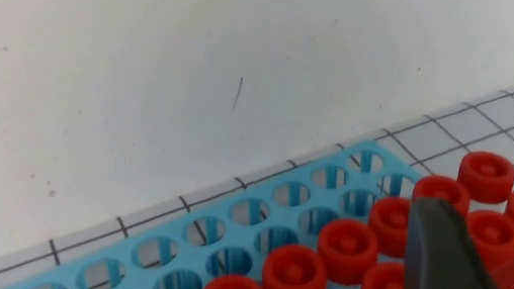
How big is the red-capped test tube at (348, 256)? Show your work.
True size ≈ 3.3 cm
Opposite edges: (348, 219), (348, 284)
Size in pixels = 284 - 219 = 65 px
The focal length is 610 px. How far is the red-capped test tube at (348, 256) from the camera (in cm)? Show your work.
Depth = focal length · true size / size in pixels = 610 · 3.3 / 65 = 31.0 cm
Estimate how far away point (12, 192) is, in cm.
41.8
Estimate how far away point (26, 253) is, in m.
0.438
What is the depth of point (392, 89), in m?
0.552
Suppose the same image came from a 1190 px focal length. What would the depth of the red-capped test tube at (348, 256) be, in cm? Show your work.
Depth = focal length · true size / size in pixels = 1190 · 3.3 / 65 = 60.4 cm
